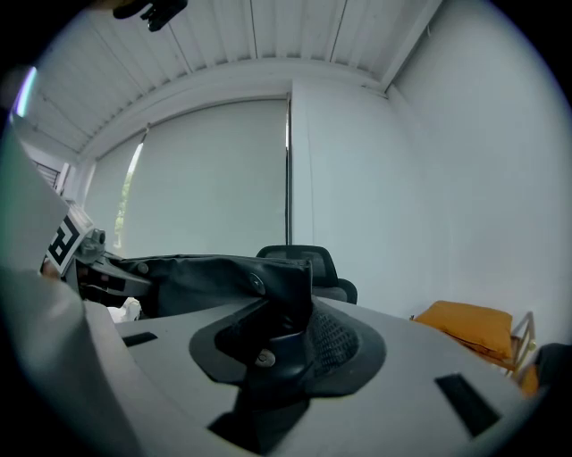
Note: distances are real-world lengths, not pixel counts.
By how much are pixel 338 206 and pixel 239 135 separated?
1064 millimetres

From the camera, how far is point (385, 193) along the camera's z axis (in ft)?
2.521

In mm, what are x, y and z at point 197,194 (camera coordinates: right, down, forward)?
(-739, -300, 963)

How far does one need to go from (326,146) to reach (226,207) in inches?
32.50

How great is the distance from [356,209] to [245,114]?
1346 millimetres

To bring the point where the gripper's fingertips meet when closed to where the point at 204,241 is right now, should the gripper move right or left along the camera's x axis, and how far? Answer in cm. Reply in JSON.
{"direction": "left", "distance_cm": 62.5}

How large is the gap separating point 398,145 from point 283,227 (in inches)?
47.09

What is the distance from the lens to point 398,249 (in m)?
0.728

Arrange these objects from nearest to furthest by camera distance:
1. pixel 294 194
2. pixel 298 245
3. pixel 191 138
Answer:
pixel 298 245 < pixel 294 194 < pixel 191 138

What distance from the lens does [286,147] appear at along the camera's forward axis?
1.022 metres

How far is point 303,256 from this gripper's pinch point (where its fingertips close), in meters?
0.479

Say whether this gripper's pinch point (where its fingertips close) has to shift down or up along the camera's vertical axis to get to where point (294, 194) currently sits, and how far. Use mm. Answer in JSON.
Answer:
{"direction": "up", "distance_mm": 255}

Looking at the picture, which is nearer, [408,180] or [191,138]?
[408,180]

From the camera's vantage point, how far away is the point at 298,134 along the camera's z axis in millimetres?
785

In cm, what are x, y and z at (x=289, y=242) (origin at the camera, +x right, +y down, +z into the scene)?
(0.9, 8.1, 93.6)

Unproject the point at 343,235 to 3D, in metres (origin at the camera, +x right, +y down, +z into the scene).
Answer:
(0.311, 0.024, 0.720)

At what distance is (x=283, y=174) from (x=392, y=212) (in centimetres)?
82.2

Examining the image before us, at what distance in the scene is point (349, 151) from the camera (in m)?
0.791

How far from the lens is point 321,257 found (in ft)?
1.801

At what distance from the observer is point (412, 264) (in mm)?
718

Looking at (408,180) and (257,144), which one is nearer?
(408,180)

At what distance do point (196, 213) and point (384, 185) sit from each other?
1.401 metres

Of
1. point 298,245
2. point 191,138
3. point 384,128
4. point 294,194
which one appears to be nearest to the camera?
point 298,245

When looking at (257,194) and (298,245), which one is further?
(257,194)

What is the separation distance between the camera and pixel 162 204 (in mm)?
947

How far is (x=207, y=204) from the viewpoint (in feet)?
3.135

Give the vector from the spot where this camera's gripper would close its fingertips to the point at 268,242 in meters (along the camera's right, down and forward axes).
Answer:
(-0.128, 0.028, 0.832)
